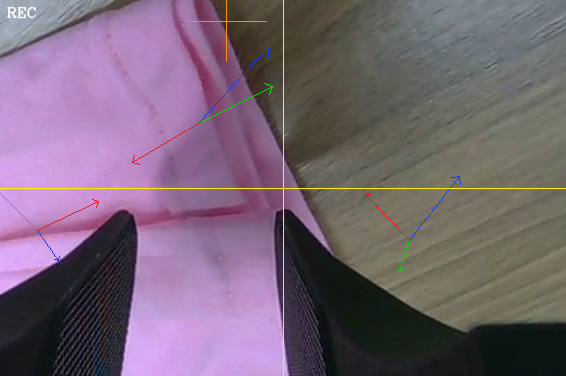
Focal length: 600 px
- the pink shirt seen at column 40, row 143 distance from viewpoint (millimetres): 170
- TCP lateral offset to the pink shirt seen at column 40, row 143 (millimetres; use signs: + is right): -47
